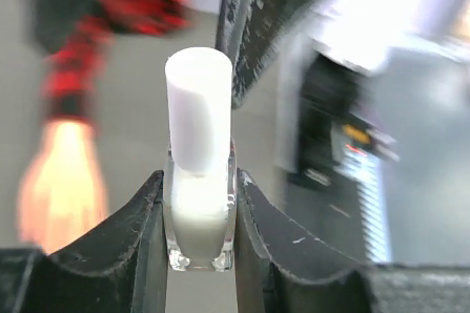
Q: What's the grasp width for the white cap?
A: 1.5 cm
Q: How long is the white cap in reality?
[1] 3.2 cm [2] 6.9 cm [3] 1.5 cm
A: 1
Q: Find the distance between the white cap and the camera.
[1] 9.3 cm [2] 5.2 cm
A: 1
